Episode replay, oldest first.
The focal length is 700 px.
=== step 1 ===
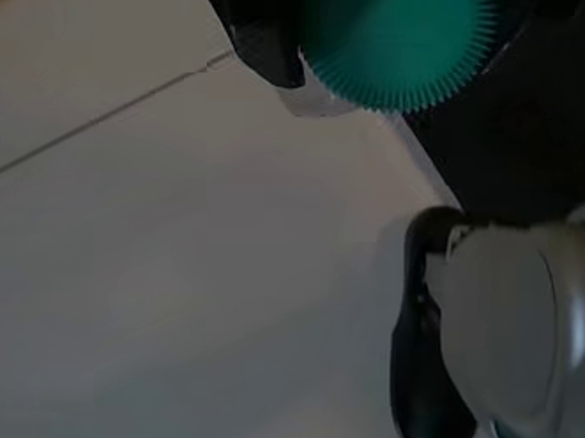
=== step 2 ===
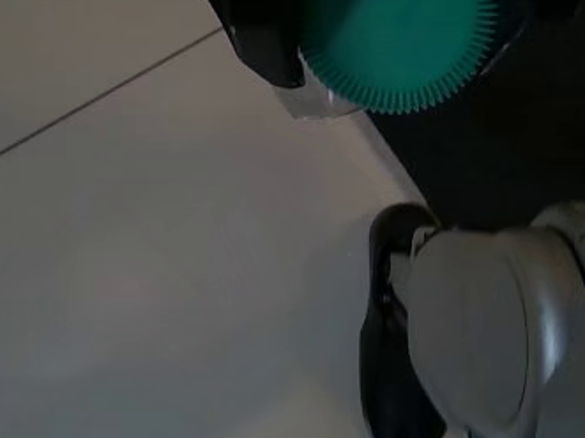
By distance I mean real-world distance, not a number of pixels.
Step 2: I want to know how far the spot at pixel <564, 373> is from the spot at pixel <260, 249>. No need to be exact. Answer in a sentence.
The spot at pixel <260, 249> lies at a distance from the spot at pixel <564, 373> of about 16 in.
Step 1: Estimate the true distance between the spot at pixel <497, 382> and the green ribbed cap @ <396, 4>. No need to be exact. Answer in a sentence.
Measured in 3D, the distance from the spot at pixel <497, 382> to the green ribbed cap @ <396, 4> is 9 in.
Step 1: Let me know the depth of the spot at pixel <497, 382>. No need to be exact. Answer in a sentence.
Relative to the camera, the spot at pixel <497, 382> sits at a depth of 11 in.
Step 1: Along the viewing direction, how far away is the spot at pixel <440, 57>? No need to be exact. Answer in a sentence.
The spot at pixel <440, 57> sits 4 in from the camera.
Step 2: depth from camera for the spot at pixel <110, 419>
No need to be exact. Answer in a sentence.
The spot at pixel <110, 419> is at a depth of 22 in.
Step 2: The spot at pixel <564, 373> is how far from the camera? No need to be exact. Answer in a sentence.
From the lens, the spot at pixel <564, 373> is about 8 in away.
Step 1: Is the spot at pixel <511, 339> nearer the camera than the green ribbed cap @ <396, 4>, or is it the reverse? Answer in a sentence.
When the spot at pixel <511, 339> and the green ribbed cap @ <396, 4> are compared by distance to the camera, the closer is the green ribbed cap @ <396, 4>.
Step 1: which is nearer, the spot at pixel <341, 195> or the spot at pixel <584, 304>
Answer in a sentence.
Between the spot at pixel <341, 195> and the spot at pixel <584, 304>, the one that comes first in depth is the spot at pixel <584, 304>.
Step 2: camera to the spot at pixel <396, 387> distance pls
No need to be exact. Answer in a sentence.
Looking through the camera, the spot at pixel <396, 387> is about 21 in away.
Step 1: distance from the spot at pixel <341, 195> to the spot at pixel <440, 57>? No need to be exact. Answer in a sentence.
The Euclidean distance from the spot at pixel <341, 195> to the spot at pixel <440, 57> measures 20 in.
